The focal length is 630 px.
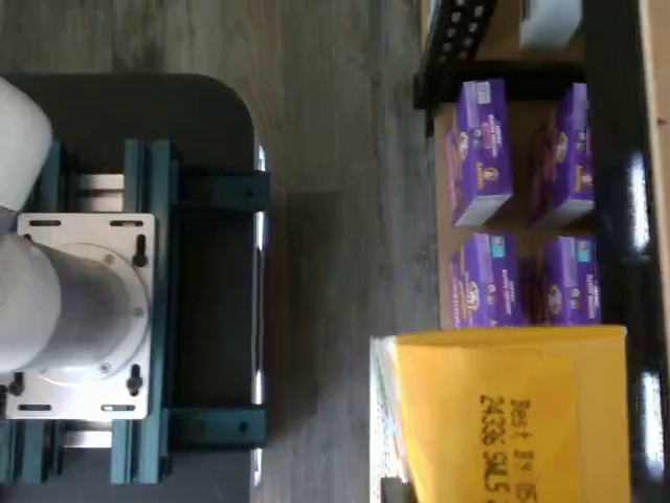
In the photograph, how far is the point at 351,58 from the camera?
104.8 centimetres

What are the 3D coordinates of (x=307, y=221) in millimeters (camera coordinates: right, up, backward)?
(-59, 66, -1008)

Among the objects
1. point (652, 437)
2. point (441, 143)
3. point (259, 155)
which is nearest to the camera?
point (652, 437)

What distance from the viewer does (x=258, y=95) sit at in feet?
3.42

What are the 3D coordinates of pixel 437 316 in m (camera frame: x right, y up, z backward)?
(0.145, -0.084, -0.984)

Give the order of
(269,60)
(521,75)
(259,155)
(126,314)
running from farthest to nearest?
(269,60) > (521,75) > (259,155) > (126,314)

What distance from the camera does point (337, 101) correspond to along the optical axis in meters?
1.04

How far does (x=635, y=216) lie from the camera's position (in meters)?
0.29

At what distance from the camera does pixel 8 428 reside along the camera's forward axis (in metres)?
0.59

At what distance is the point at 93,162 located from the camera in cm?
67.3

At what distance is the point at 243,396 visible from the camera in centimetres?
64.7

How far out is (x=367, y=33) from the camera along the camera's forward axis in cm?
105.4

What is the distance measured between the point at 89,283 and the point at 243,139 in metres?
0.25

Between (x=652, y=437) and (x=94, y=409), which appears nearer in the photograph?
(x=652, y=437)

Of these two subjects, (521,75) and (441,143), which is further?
(441,143)

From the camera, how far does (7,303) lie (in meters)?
0.39

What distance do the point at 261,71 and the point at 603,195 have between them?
823mm

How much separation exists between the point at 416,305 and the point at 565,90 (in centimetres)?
38.5

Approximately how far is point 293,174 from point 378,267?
0.670ft

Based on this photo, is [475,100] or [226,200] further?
[475,100]

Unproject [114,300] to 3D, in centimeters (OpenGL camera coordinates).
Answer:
(-19.9, -3.2, -54.9)

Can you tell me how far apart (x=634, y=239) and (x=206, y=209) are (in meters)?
0.44

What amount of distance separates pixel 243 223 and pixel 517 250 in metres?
0.43
